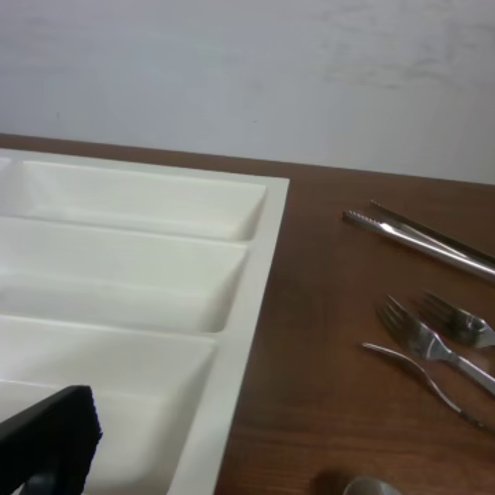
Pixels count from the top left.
Q1. how far do the fingers have to go forward to get to the fork at (466, 327)
A. 21 centimetres
B. 31 centimetres
C. 15 centimetres
A1. A

Q2. Sideways adjustment for the fork at (466, 327)?
A. 12 centimetres to the right
B. 12 centimetres to the left
A2. A

Q3. Q: lateral offset of the slim steel utensil at (409, 233) from the end effector's fingertips.
A. 11 centimetres to the left
B. 11 centimetres to the right
A3. B

Q4. What left-right shift would put the TCP in line with the thin metal utensil at (399, 358)?
A. 7 centimetres to the right
B. 7 centimetres to the left
A4. A

Q5. If the end effector travels 74 centimetres straight along where it's pointed, does it stop short of the slim steel utensil at (409, 233)?
A. Yes
B. No
A5. B

